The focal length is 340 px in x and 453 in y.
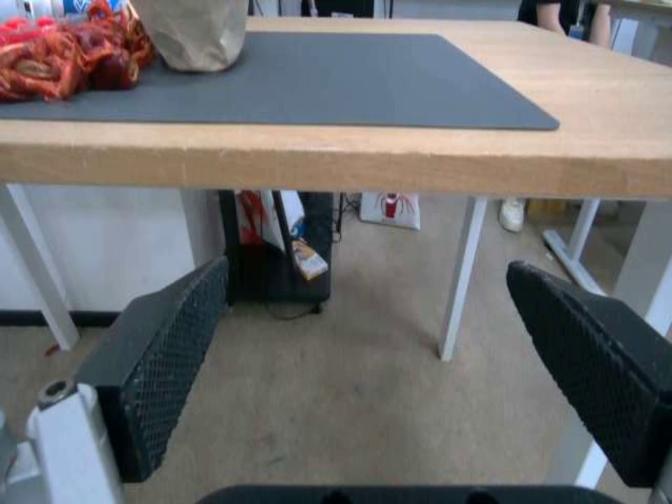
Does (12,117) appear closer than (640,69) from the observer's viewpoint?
Yes

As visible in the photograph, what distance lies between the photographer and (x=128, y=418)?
0.07 m

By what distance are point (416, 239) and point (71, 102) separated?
56.72 inches

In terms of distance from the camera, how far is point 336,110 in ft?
0.82

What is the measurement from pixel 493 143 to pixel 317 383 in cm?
89.7

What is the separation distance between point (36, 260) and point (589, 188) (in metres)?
1.28

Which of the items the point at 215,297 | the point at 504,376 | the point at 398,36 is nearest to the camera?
the point at 215,297

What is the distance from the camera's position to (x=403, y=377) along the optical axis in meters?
1.05

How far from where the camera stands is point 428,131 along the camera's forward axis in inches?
8.95

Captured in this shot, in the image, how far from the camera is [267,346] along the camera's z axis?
1118mm

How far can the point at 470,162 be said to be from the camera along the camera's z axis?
0.20 m

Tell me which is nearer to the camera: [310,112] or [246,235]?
[310,112]

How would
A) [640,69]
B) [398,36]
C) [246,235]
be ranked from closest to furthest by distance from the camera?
[640,69], [398,36], [246,235]

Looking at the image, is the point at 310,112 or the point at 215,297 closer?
the point at 215,297

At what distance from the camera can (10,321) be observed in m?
1.13

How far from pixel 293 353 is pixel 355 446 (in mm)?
315

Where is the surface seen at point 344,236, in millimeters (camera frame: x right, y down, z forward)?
(29, -57, 1584)

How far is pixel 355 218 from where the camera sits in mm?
1698

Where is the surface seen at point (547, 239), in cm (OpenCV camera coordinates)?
(96.9, -4.8, 157.3)

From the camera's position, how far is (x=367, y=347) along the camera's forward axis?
1126 millimetres

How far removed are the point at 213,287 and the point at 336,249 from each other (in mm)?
1409

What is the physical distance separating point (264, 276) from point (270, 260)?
0.248 feet

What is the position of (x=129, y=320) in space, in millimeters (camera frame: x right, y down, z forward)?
(-51, 12, 81)
